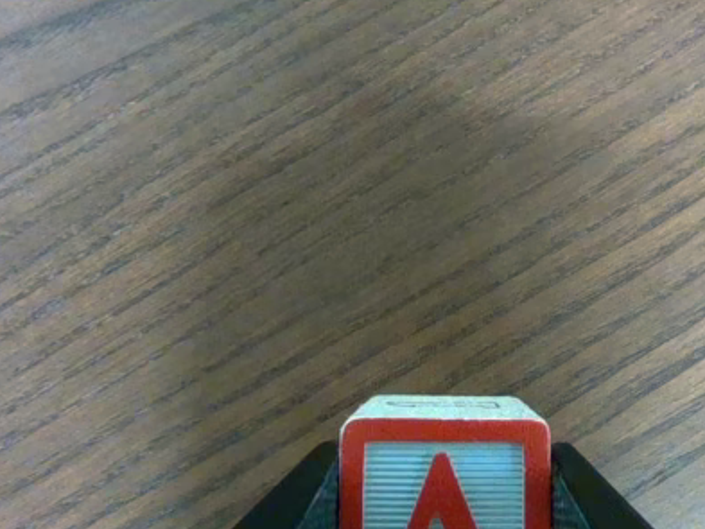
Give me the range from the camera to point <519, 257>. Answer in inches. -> ~4.4 in
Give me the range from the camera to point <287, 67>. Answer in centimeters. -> ~12.2 cm
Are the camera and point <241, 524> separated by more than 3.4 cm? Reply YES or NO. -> YES
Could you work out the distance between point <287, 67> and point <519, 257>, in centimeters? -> ~6.1 cm
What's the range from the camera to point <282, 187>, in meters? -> ~0.119 m
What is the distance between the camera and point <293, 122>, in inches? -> ~4.8 in
